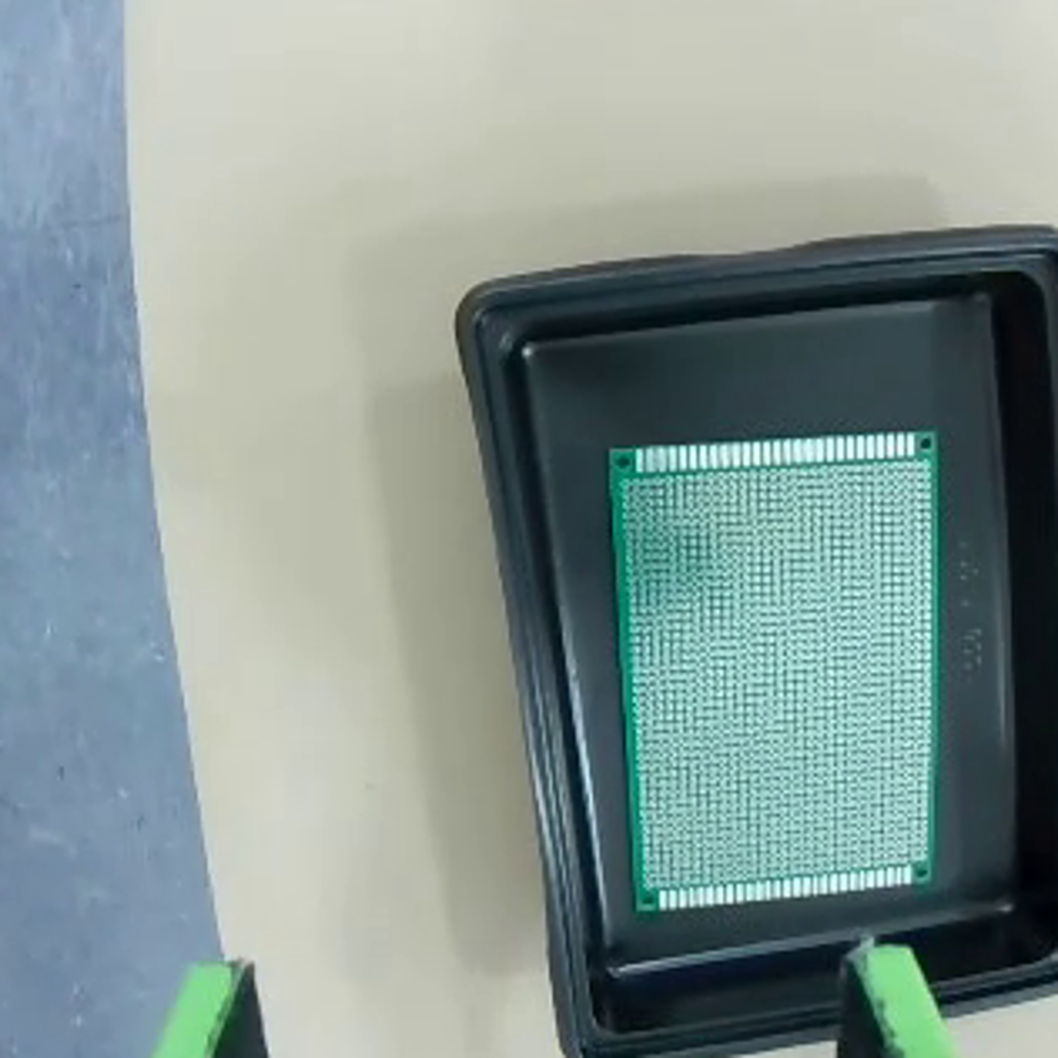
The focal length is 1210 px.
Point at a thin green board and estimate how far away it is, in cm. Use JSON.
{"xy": [778, 557], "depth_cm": 28.5}
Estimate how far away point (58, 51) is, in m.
1.02
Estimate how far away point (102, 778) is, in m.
1.21
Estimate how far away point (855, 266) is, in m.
0.25
